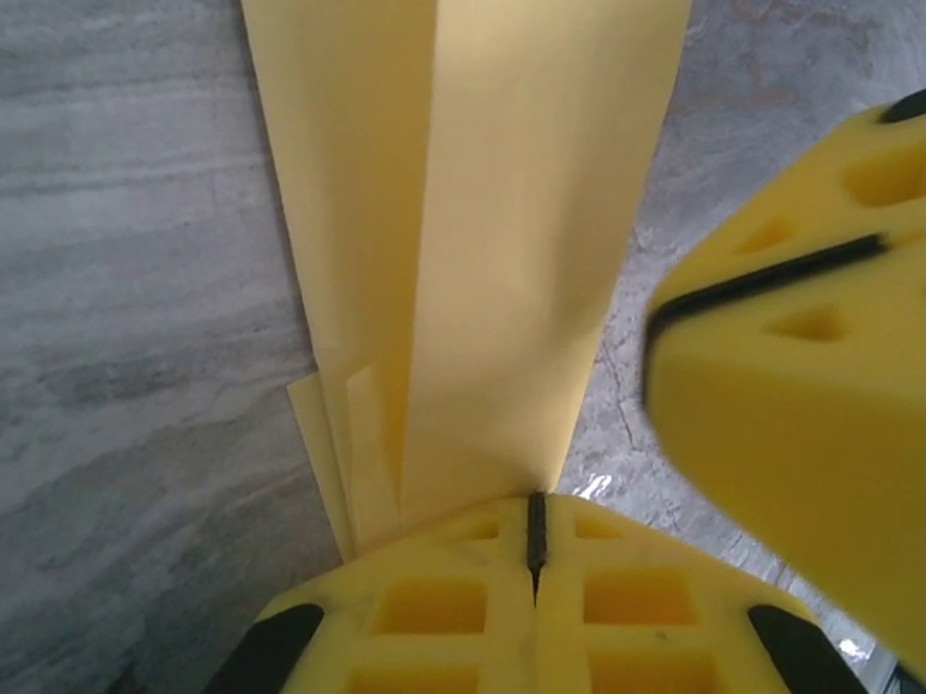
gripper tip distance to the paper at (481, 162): 5.6 centimeters.
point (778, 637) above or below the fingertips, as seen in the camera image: Below.
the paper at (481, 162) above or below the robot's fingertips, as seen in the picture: Above.
